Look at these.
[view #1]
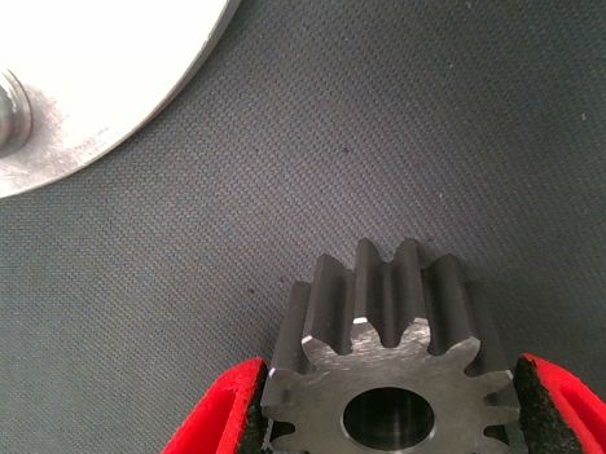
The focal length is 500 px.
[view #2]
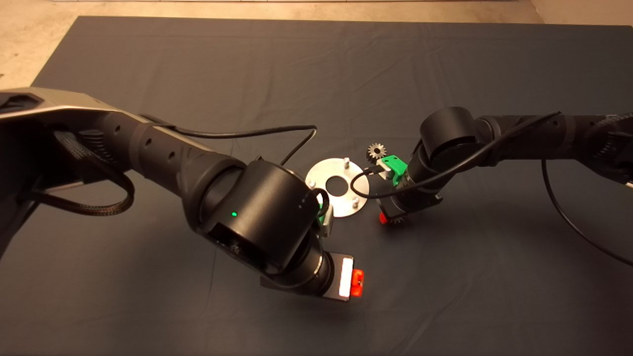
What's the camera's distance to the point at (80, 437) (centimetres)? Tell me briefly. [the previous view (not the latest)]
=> I'd say 12.9 centimeters.
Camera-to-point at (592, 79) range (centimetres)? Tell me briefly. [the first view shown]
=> Looks like 7.7 centimeters.
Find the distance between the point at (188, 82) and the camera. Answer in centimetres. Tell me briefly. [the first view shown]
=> Somewhere near 8.5 centimeters.
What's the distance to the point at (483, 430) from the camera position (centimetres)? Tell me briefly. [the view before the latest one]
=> Its depth is about 7.8 centimeters.
